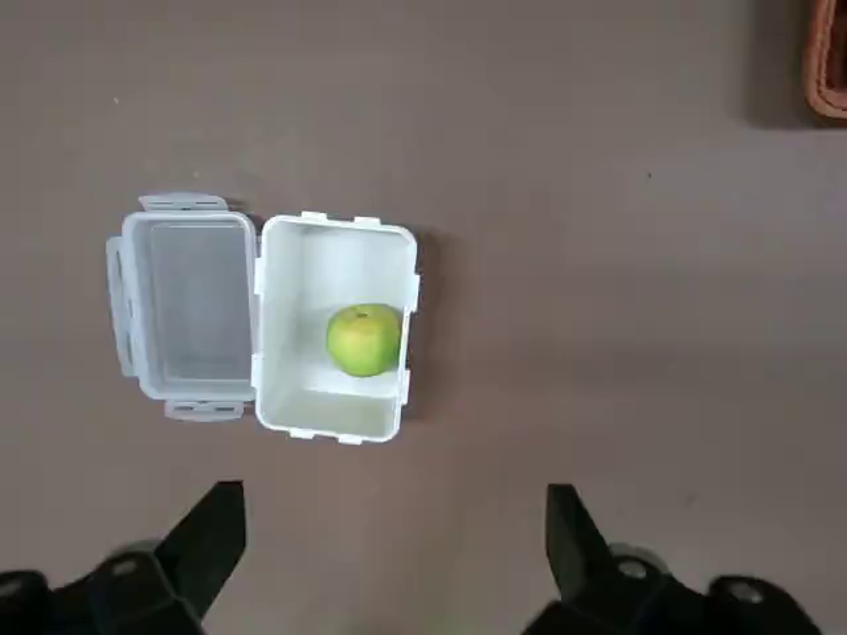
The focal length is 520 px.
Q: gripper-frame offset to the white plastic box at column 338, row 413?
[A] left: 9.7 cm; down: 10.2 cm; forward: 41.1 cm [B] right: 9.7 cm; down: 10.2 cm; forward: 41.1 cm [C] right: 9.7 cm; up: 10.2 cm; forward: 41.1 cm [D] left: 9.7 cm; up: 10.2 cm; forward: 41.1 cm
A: A
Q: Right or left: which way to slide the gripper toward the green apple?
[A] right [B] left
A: B
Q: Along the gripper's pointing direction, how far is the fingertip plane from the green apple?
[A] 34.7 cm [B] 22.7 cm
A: A
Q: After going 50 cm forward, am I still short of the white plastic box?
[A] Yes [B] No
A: B
